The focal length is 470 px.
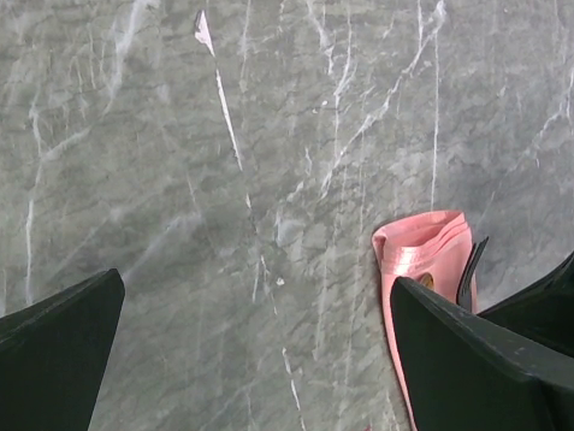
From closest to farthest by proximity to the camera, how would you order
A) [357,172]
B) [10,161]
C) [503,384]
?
[503,384] < [10,161] < [357,172]

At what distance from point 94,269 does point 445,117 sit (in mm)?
311

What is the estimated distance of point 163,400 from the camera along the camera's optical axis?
0.258 metres

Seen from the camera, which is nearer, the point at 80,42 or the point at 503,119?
the point at 80,42

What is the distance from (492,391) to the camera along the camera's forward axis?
80 millimetres

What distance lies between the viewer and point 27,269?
0.742 ft

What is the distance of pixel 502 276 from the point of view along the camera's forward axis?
438mm

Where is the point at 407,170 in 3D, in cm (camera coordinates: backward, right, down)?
(-37.9, 9.5, -3.6)

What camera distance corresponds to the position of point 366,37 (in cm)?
36.5

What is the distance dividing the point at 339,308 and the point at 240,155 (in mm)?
127

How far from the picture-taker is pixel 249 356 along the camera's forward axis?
0.950ft

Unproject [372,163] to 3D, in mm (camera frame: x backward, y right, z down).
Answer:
(-358, 64, -39)

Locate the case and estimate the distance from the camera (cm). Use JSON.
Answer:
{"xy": [419, 253], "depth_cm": 33.7}

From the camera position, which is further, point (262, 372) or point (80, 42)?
point (262, 372)

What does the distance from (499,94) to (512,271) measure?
169 millimetres

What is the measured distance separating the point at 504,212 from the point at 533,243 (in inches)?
2.17

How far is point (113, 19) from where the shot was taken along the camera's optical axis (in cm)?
26.0

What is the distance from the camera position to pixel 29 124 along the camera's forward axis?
0.232 meters
